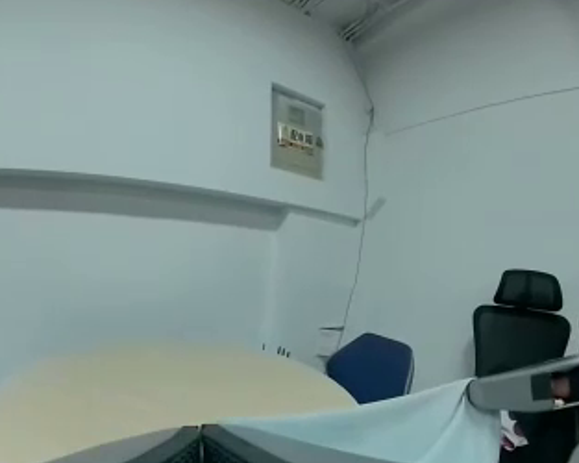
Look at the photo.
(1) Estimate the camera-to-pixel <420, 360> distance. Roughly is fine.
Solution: About 173 centimeters
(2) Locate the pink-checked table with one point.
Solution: The camera can't see the pink-checked table from here.
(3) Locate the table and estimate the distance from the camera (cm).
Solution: <134, 380>, 60 centimeters
